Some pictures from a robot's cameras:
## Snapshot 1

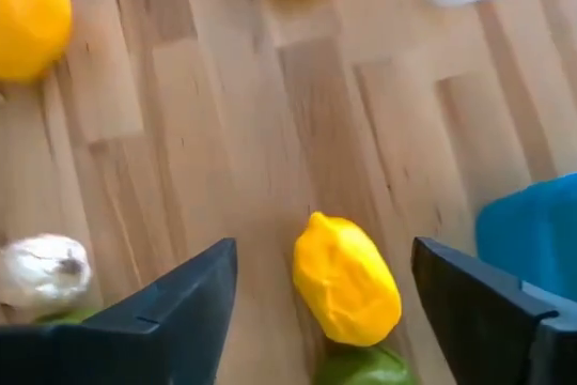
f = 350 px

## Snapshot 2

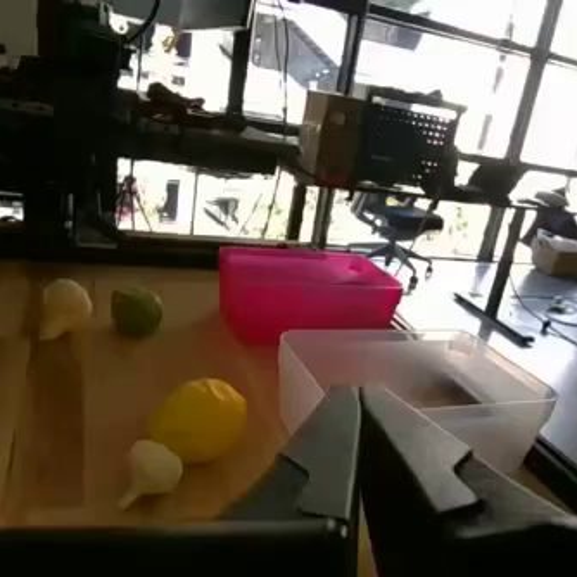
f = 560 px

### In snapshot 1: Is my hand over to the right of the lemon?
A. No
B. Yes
A

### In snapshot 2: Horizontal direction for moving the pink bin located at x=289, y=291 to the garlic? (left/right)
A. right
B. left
B

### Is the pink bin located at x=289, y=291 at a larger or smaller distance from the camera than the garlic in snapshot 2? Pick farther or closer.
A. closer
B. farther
B

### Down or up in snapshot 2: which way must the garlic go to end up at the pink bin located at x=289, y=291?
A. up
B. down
A

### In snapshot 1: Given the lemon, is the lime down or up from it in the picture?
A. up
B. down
B

